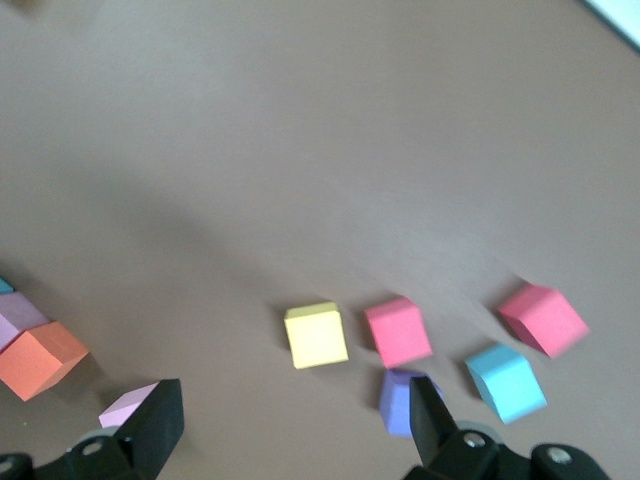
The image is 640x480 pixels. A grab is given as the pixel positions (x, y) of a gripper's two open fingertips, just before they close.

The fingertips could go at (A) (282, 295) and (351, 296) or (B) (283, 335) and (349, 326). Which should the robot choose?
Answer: B

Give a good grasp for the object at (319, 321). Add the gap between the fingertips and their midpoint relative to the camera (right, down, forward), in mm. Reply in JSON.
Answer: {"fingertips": [[284, 338], [349, 326]], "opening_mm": 84, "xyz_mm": [-7, 114, 486]}

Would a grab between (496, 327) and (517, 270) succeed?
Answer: No

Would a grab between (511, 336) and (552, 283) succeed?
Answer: Yes

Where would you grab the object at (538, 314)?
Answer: [[533, 352], [547, 283]]

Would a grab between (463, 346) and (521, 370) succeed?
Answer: No

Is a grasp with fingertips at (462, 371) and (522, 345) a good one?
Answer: Yes

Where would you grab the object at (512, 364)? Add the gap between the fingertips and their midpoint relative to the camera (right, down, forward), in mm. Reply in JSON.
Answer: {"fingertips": [[472, 395], [534, 371]], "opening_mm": 86, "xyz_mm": [233, 182, 495]}

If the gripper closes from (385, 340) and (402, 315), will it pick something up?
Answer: No

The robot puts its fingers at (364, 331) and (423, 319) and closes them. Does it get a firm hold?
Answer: Yes

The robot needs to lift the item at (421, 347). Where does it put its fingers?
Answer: [[365, 339], [425, 319]]

